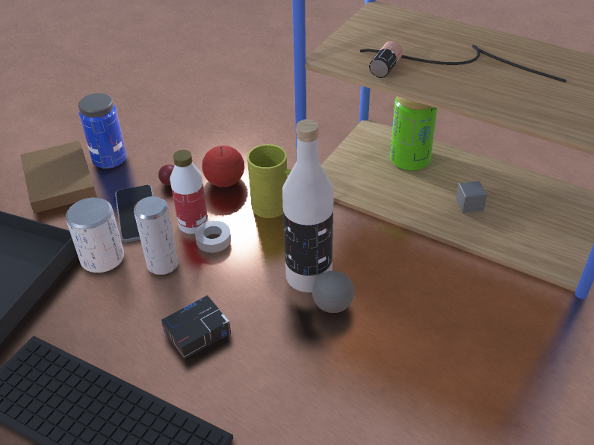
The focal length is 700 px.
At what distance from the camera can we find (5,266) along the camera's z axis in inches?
46.76

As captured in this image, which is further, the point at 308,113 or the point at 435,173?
the point at 308,113

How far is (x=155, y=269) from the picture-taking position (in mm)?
1159

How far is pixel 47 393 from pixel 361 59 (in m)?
0.697

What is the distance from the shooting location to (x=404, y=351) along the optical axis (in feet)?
3.442

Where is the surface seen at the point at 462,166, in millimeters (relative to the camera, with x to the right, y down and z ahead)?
(319, -108, 1351)

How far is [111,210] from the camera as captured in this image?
1131 millimetres

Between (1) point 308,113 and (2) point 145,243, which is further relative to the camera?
(1) point 308,113

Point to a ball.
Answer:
(166, 174)

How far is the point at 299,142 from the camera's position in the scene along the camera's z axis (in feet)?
3.176

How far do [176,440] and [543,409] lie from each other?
50.3cm

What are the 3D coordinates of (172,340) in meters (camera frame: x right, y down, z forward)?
(-0.186, 0.178, 1.056)

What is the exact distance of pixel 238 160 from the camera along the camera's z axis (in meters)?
1.297

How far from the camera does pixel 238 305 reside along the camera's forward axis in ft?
3.677

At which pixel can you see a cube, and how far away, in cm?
(471, 196), 122.8 cm

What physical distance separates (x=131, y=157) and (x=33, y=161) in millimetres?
183

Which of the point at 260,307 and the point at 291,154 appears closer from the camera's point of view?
the point at 260,307

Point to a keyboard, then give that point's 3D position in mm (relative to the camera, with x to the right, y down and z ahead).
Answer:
(89, 405), at (-288, 254, 975)

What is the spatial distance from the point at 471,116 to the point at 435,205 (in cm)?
27.1

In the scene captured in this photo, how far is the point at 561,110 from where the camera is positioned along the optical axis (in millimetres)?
1024
